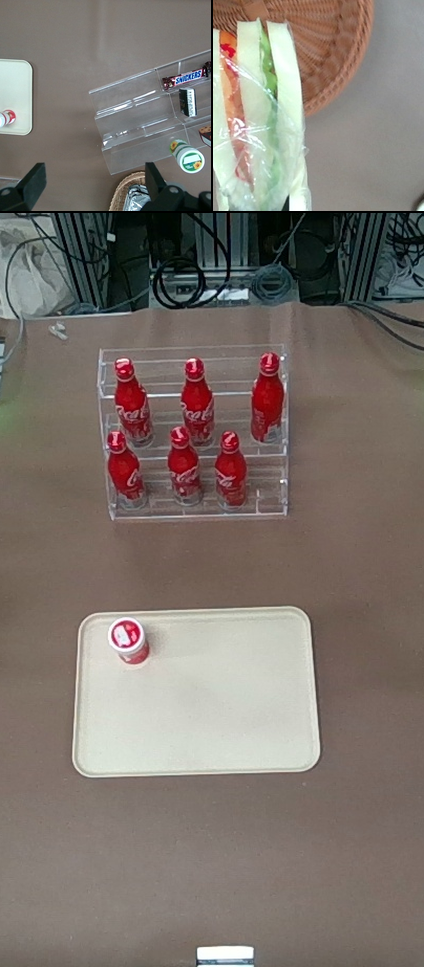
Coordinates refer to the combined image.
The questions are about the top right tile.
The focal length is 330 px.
The camera's distance to the sandwich at column 249, row 134 comes out to 14.2cm.
Checking the point at column 398, row 52 against the point at column 368, row 35, the one with less depth is the point at column 368, row 35.
When the point at column 358, row 37 and the point at column 256, row 84 are compared by distance to the camera, the closer is the point at column 256, row 84.
Along the camera's viewing axis, the point at column 246, row 71 is 15.2cm out.
The point at column 286, row 61 sits 16.1cm from the camera.
Taking depth into account, the point at column 358, row 37 and the sandwich at column 249, row 134 are 27.4cm apart.
Relative to the camera, the point at column 270, row 3 sits at a depth of 42.5cm.
The straight-line distance between the point at column 256, row 84 and the point at column 286, row 61 is 2.1cm.
